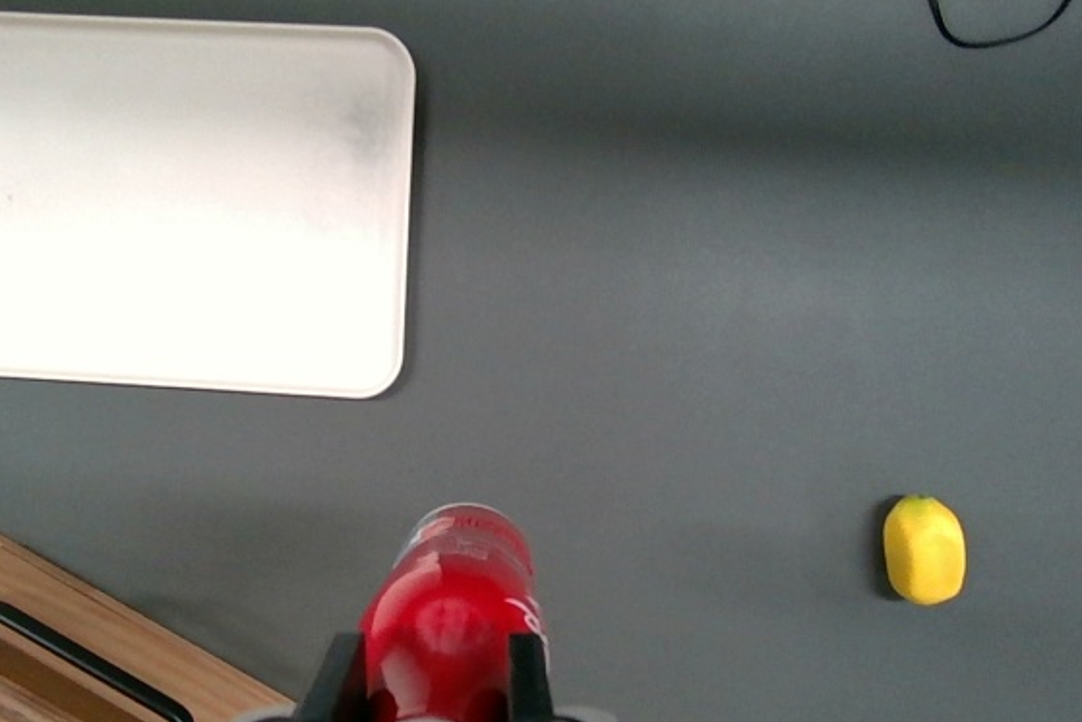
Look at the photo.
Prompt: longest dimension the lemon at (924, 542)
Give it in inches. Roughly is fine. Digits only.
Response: 3

